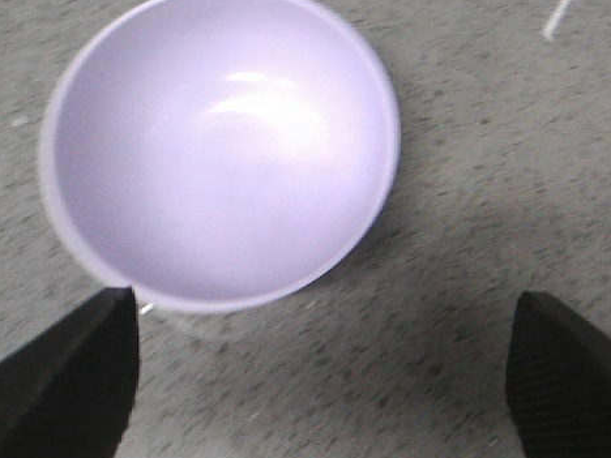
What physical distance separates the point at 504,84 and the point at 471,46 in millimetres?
26

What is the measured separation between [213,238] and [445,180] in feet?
0.36

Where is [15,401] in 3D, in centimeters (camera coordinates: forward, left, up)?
(8.2, 3.5, -2.0)

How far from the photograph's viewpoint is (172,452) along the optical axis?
0.27 metres

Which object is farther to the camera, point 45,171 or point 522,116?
point 522,116

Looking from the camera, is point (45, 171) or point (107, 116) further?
point (107, 116)

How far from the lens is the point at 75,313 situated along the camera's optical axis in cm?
10.6

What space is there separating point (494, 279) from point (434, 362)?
4.6 centimetres

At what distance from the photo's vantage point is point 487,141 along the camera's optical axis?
30.7cm

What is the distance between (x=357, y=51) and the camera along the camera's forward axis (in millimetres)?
256

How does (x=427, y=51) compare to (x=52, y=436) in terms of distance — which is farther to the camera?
(x=427, y=51)

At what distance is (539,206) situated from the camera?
29.8cm

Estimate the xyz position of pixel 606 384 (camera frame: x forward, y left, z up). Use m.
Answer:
(0.087, -0.040, -0.020)

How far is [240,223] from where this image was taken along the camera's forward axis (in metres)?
0.28

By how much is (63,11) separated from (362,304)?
0.21 m

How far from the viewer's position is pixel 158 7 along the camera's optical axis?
261mm

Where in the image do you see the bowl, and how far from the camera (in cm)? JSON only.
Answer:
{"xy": [219, 144], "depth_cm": 29.5}

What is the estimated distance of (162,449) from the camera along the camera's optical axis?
0.894ft
